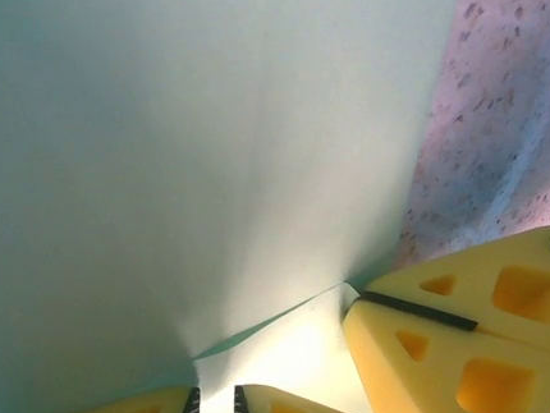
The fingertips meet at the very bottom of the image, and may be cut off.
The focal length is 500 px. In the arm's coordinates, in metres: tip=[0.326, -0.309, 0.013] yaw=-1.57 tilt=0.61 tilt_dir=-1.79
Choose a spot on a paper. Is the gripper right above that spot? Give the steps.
Paper: pixel (118, 147)
Spot straight below the gripper: (207, 397)
Gap right in the image ≈ -0.012 m
Gap up in the image ≈ 0.055 m
Image right, in the arm's axes = (cos(yaw), sin(yaw)) = (cos(-1.57), sin(-1.57)) = (0.001, -1.000)
Image up, in the arm's axes = (-sin(yaw), cos(yaw)) = (1.000, 0.001)
Move = gap right × image right + gap up × image up = -0.012 × (0.001, -1.000) + 0.055 × (1.000, 0.001) = (0.055, 0.012) m
Goal = tip + move = (0.326, -0.309) + (0.055, 0.012) = (0.381, -0.297) m
Length of the move = √(0.055² + 0.012²) = 0.056 m
Lined up (within 0.02 m)? 0.056 ≥ 0.02, so no
